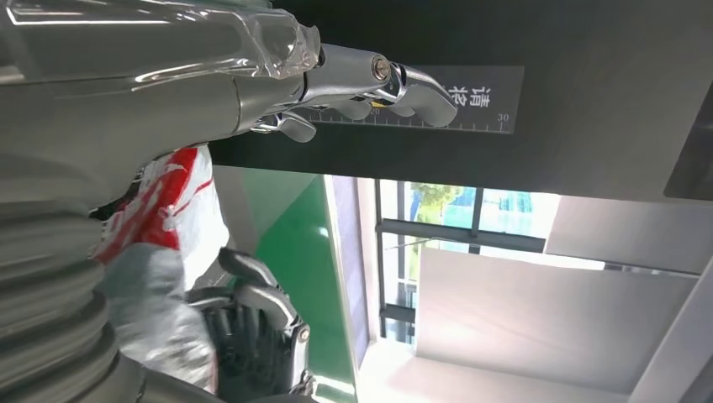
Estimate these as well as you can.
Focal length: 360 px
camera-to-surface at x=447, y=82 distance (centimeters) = 25.2
